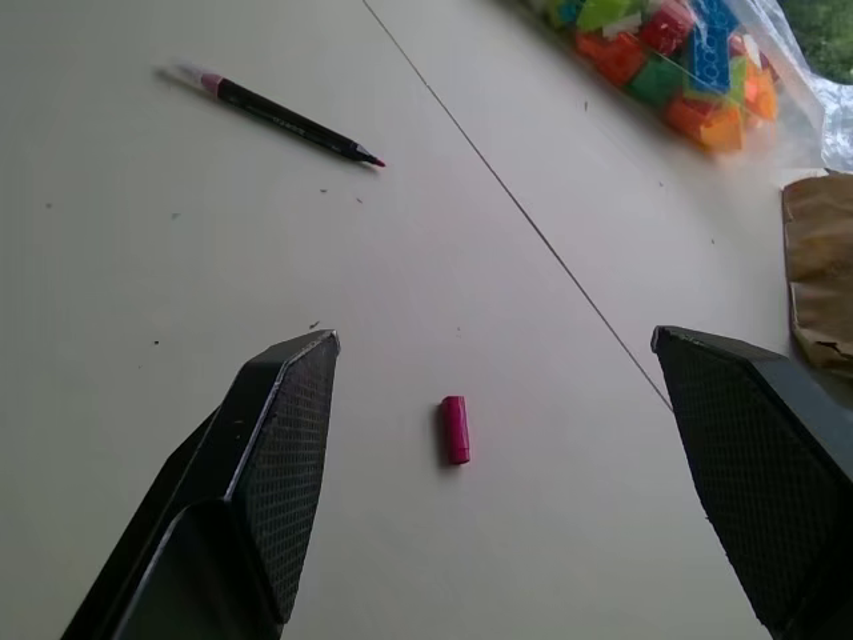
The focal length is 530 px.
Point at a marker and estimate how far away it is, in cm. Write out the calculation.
Pixel: (229, 92)
Edge pixels: (175, 66), (379, 166)
Size in the image = sqrt((379 - 175)^2 + (166 - 66)^2) = 227 px
Physical size ≈ 13.3 cm
Distance = focal length * physical size / size in the image = 530 * 13.3 / 227 = 31.1 cm
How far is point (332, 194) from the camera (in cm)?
30.7
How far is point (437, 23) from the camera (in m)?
0.440
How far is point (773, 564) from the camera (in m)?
0.067
